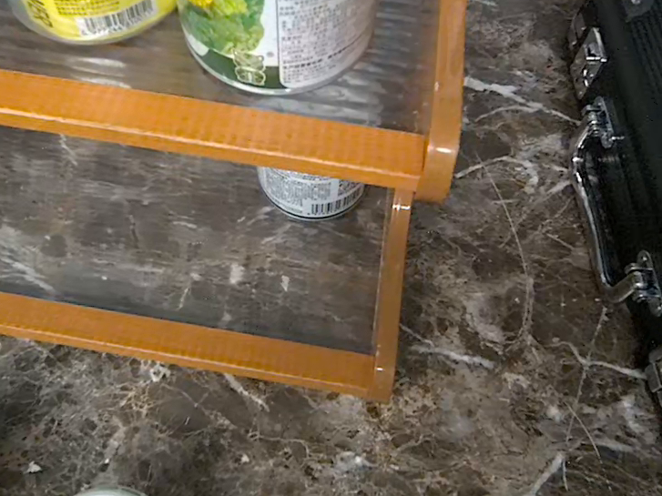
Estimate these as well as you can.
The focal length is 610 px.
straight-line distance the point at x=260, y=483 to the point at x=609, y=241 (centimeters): 24.7
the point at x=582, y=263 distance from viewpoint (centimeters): 39.2
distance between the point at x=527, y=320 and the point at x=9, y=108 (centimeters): 29.6
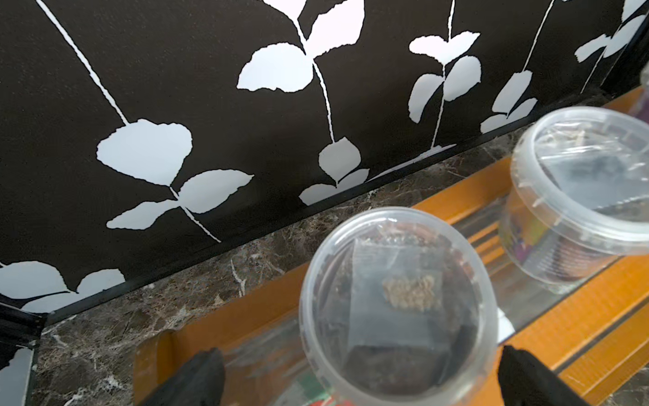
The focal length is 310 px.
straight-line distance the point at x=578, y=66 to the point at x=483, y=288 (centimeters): 71.0
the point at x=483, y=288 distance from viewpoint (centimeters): 10.2
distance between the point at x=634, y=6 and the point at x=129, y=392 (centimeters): 100.5
